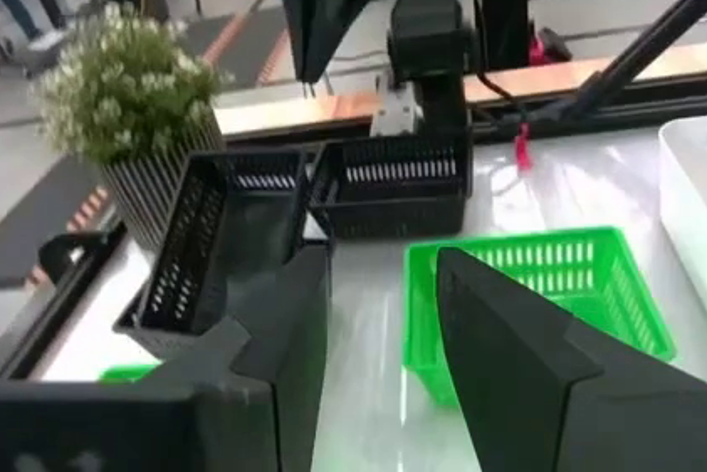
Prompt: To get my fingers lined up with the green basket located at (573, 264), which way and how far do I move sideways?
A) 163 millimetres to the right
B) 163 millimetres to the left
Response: A)

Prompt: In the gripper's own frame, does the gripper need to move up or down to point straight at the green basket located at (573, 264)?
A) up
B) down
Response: B)

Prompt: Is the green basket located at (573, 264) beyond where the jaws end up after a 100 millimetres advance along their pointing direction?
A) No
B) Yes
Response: B)

